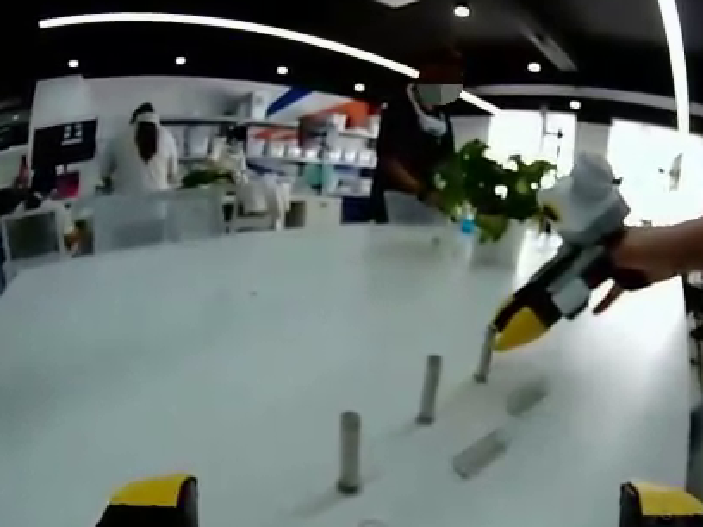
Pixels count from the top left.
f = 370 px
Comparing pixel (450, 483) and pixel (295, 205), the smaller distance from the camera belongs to pixel (450, 483).
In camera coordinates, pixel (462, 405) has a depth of 29 cm.
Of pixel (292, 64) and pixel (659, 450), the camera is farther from pixel (292, 64).
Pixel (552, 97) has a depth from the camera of 453 cm.
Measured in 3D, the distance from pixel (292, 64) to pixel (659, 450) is 582 cm.
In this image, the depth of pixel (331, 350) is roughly 39 cm.
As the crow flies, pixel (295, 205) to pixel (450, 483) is 309 cm.
